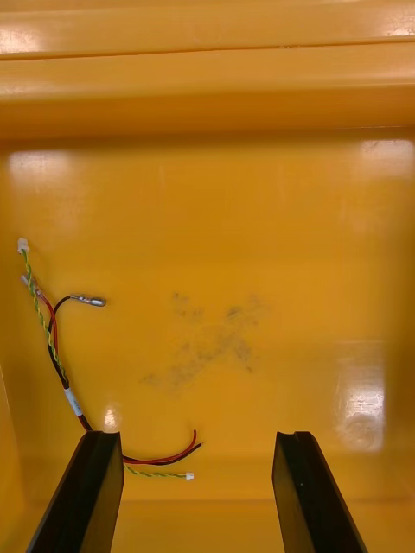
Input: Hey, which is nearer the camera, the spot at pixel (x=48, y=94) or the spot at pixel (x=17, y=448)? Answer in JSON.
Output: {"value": "spot at pixel (x=48, y=94)"}
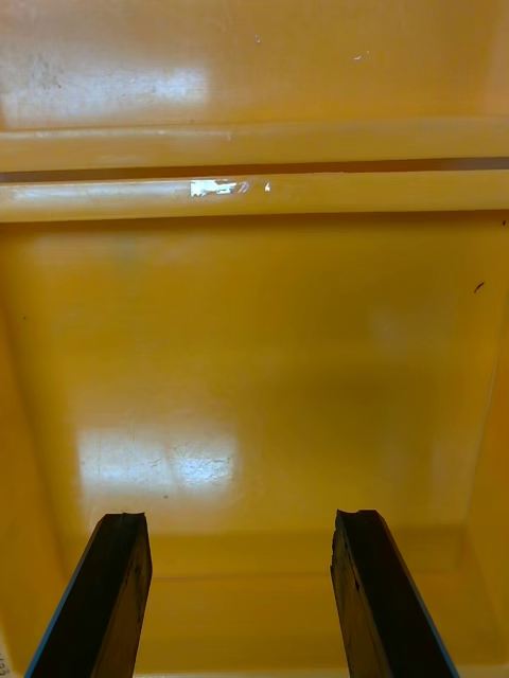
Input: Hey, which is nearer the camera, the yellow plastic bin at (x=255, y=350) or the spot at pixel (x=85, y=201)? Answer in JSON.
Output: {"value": "spot at pixel (x=85, y=201)"}
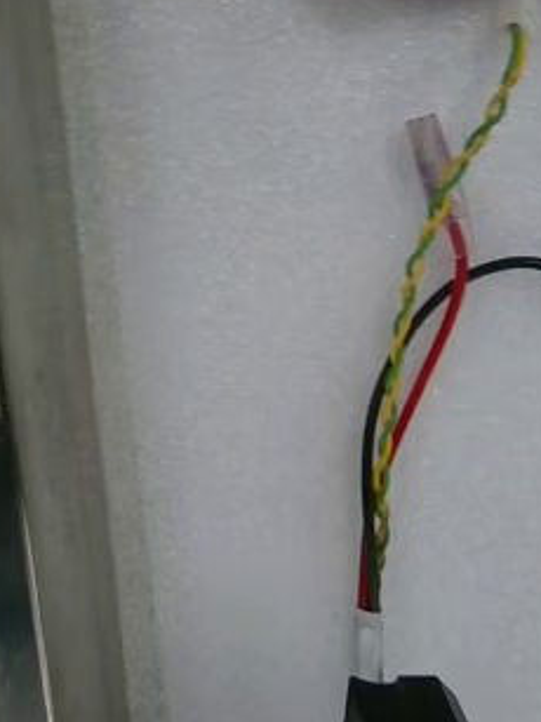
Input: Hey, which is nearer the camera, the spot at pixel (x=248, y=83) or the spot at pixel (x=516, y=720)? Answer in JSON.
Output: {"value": "spot at pixel (x=248, y=83)"}
